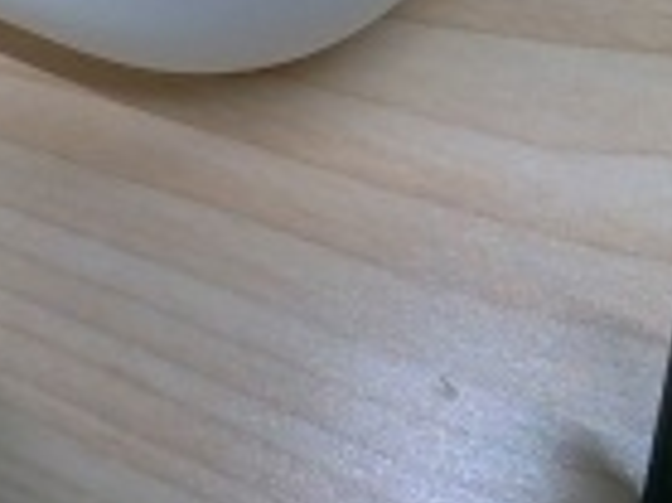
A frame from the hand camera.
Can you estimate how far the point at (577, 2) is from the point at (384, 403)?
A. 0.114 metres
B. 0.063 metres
B
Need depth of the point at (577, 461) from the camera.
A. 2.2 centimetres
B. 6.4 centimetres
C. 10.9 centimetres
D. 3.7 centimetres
C
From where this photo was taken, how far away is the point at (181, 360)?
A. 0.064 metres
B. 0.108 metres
B
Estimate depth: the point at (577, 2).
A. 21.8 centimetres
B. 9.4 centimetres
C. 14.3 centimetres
C
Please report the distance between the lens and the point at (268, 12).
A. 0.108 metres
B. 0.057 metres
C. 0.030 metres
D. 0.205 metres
A
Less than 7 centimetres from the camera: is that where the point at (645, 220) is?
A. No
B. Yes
A
